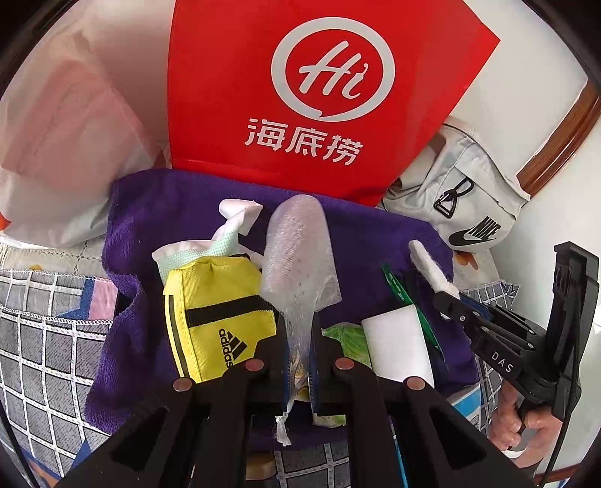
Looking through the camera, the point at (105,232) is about 15.3 centimetres away.
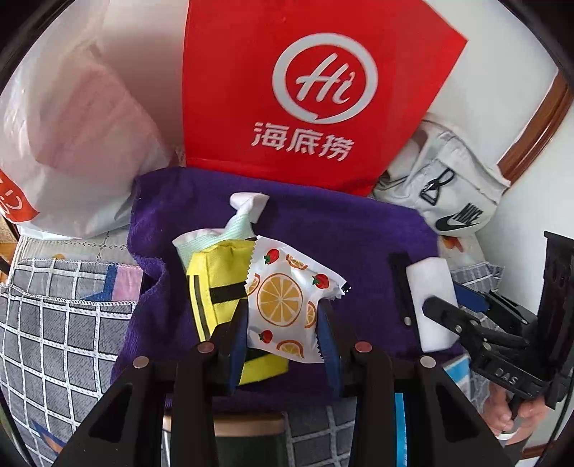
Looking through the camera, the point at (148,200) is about 17.2 centimetres away.
